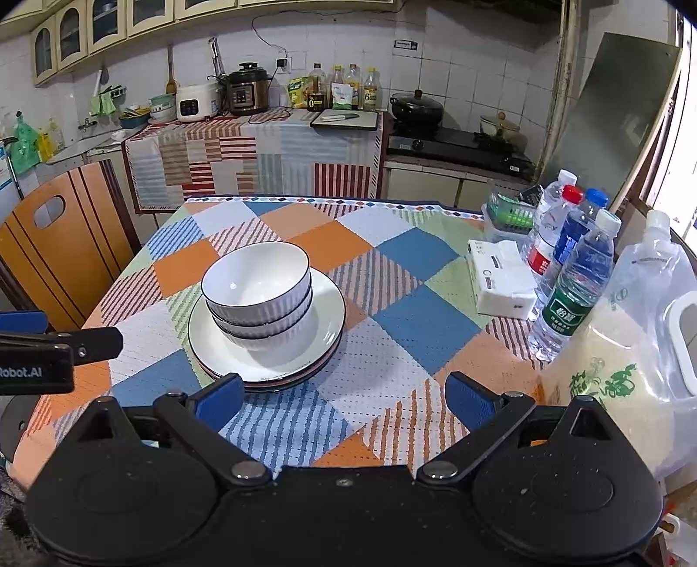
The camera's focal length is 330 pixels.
Quick one: is the white ribbed bowl located at [260, 282] under 2 inches wide?
A: No B: Yes
Answer:
A
Which is the far one, the tissue box or the patchwork cloth located at [272, 152]?
A: the patchwork cloth B: the tissue box
Answer:
A
Estimate, in the real 3D scene, the distance from the white ribbed bowl located at [260, 282] to the patchwork cloth located at [272, 152].
A: 47.4 inches B: 26.6 inches C: 15.0 inches
Answer:
A
